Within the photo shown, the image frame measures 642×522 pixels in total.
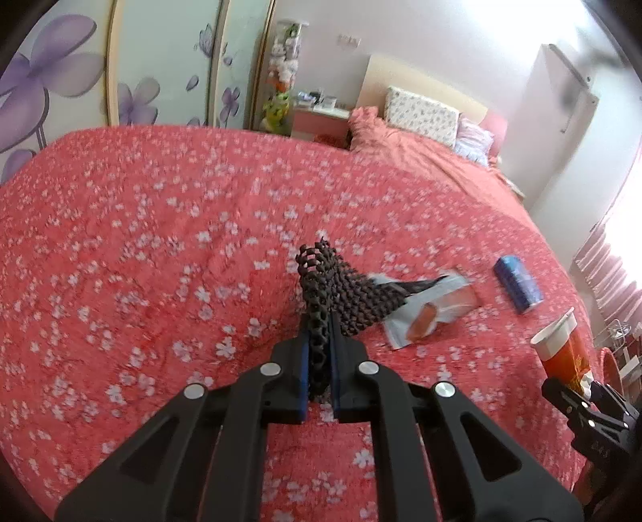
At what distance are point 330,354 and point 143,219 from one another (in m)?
0.19

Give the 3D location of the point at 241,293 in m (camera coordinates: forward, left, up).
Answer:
(0.153, 0.051, -0.020)

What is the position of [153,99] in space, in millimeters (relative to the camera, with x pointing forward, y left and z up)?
(634, 648, 635)

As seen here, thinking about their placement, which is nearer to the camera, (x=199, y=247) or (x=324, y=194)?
(x=199, y=247)

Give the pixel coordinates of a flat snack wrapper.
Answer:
(432, 313)

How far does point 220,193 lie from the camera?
21.8 centimetres

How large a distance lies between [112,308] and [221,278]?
0.08 meters

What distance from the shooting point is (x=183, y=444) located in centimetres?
4.2

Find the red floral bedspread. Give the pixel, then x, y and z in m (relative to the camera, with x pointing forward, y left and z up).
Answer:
[140,241], at (0.158, 0.143, 0.017)

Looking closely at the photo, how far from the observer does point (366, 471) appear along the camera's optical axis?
95mm

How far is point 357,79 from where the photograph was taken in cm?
159.2

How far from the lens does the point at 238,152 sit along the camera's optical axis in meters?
0.28

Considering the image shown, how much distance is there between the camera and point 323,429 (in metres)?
0.11

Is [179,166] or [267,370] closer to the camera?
[267,370]

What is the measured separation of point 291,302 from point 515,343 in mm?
217

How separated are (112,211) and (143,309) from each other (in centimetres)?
12.5

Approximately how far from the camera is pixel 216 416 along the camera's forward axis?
6.2cm

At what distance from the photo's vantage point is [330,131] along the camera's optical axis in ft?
5.40
